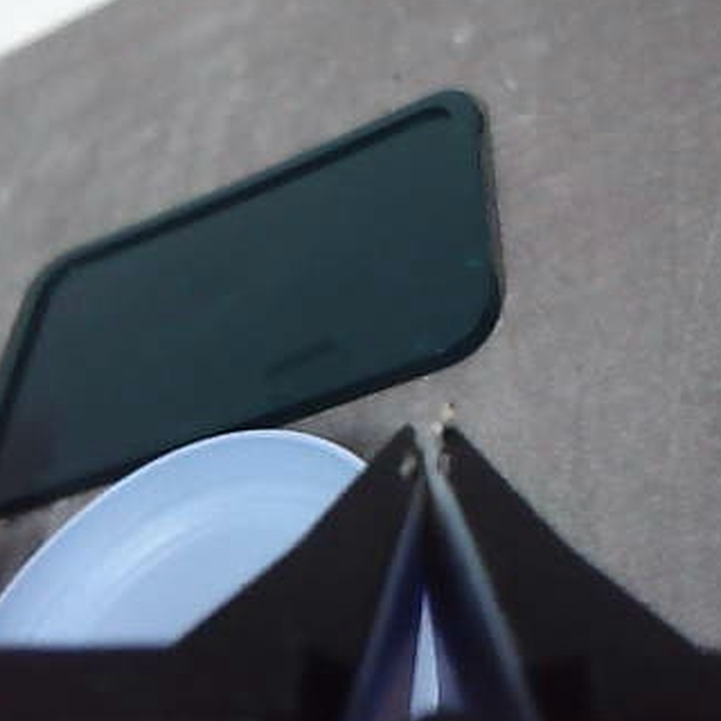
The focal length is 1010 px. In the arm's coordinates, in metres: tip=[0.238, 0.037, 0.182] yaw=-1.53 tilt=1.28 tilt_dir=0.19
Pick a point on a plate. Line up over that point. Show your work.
Plate: pixel (174, 555)
Where the gripper would land: below the image
Gap right in the image ≈ -0.189 m
Gap up in the image ≈ 0.148 m
Image right, in the arm's axes = (cos(yaw), sin(yaw)) = (cos(-1.53), sin(-1.53)) = (0.041, -0.999)
Image up, in the arm's axes = (-sin(yaw), cos(yaw)) = (0.999, 0.041)
Move = gap right · image right + gap up · image up = -0.189 · (0.041, -0.999) + 0.148 · (0.999, 0.041) = (0.140, 0.195) m
Target = tip + move = (0.238, 0.037) + (0.140, 0.195) = (0.378, 0.232) m
Distance to move = √(0.140² + 0.195²) = 0.240 m
Already lined up (within 0.02 m)? 0.240 ≥ 0.02, so no
